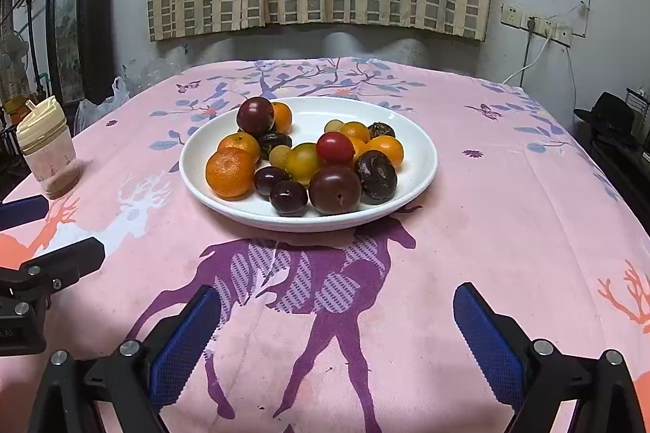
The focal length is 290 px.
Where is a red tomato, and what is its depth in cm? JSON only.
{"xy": [334, 148], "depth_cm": 22.8}
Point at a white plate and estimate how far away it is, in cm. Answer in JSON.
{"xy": [311, 112], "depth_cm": 38.0}
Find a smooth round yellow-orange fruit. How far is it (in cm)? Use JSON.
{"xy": [229, 171], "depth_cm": 22.9}
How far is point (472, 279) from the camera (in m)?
0.188
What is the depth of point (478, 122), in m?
0.415
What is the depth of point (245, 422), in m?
0.114
